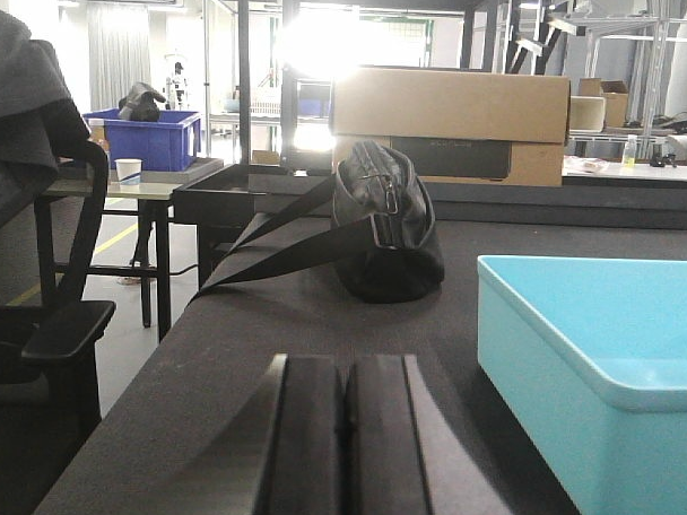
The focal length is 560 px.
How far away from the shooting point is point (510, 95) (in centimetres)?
112.1

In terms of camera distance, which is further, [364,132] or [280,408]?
[364,132]

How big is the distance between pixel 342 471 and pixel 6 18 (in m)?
1.270

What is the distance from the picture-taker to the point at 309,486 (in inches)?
3.03

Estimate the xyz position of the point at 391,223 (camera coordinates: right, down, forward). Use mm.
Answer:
(52, -37, 600)

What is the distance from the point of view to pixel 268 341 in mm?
550

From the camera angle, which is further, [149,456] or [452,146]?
[452,146]

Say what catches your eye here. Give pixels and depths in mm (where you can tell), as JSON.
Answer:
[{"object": "cardboard box", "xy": [449, 122], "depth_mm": 1129}, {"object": "blue bin", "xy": [601, 372]}, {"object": "black bag", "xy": [381, 228], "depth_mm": 589}]

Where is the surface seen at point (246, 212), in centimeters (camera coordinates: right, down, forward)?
(-20.5, -9.5, 118.0)

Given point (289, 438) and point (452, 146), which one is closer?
point (289, 438)

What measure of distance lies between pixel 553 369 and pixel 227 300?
40.8 cm

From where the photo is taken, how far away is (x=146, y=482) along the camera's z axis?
0.344 meters

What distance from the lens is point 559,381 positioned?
335 mm

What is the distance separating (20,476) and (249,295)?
1.446 feet

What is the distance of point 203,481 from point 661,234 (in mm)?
1231

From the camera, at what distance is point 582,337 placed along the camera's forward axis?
0.539 meters

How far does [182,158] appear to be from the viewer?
1.625m

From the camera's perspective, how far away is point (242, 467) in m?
0.078
